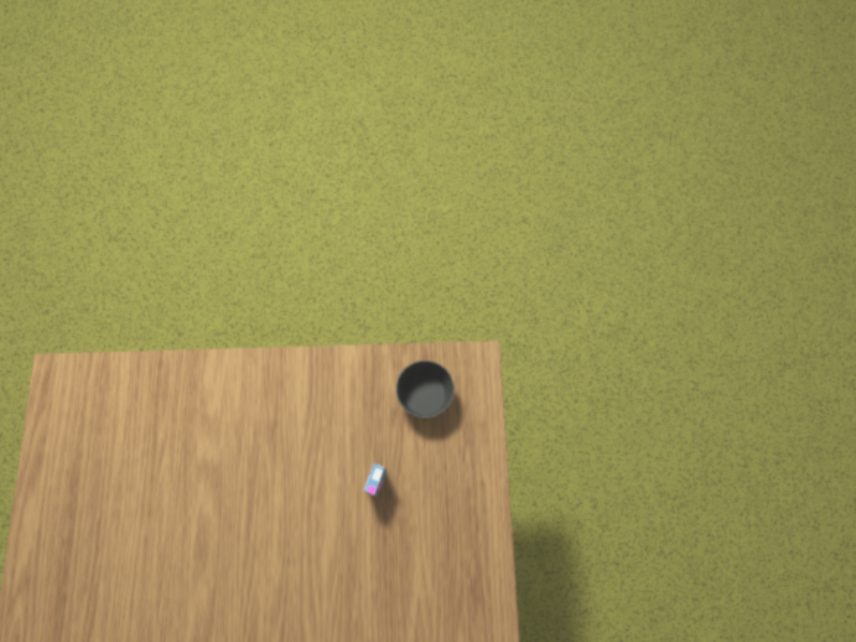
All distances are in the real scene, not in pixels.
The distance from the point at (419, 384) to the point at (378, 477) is 196 millimeters.
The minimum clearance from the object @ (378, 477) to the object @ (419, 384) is 100 millimeters.
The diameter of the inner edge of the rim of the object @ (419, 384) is 96 millimeters.
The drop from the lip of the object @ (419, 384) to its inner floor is 53 millimeters.
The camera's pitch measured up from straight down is 18°.
